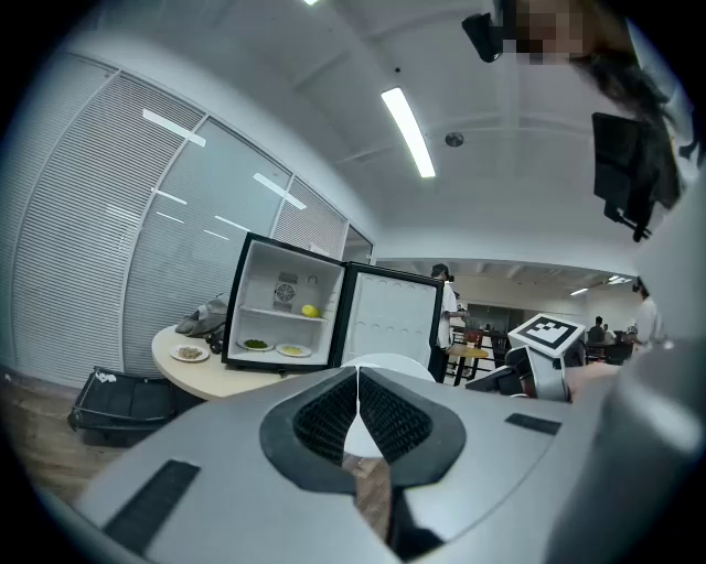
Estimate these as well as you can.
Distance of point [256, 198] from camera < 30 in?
No
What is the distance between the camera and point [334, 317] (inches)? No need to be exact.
26 in
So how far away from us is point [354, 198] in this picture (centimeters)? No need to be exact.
268 cm
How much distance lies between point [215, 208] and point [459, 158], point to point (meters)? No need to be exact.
3.20 m
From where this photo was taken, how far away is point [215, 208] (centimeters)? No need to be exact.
109 cm
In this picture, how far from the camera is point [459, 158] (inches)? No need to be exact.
77 in
